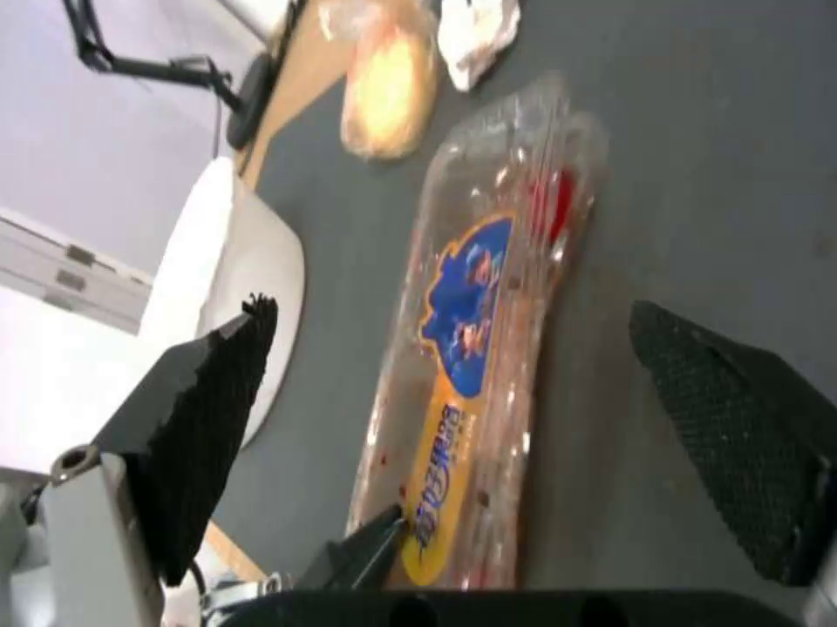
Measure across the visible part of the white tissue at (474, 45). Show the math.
Real size ≈ 4.9 cm
Edge pixels: (438, 45), (507, 45)
Size in the image = 507 - 438 = 69 px
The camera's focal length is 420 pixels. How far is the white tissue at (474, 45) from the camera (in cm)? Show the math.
Depth = focal length × real size / size in the image = 420 × 4.9 / 69 = 29.8 cm
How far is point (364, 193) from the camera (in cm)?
38.4
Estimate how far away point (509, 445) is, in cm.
16.3
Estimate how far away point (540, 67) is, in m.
0.264
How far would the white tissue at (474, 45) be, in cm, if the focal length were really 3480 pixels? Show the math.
Depth = focal length × real size / size in the image = 3480 × 4.9 / 69 = 247.1 cm
